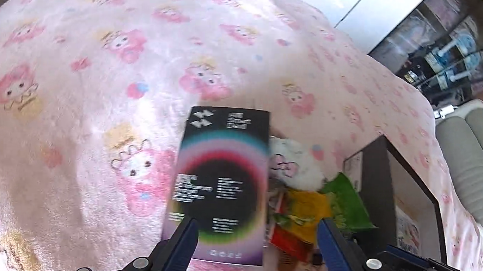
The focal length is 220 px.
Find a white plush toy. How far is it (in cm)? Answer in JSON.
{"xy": [298, 162], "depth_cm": 25.0}
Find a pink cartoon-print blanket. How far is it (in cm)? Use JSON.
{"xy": [116, 76], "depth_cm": 21.8}
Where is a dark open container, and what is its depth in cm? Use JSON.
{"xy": [388, 181], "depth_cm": 28.1}
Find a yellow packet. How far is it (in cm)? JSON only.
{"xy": [305, 213], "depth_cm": 24.9}
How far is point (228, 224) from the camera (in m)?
0.192
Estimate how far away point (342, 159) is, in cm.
39.7
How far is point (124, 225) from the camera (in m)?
0.172
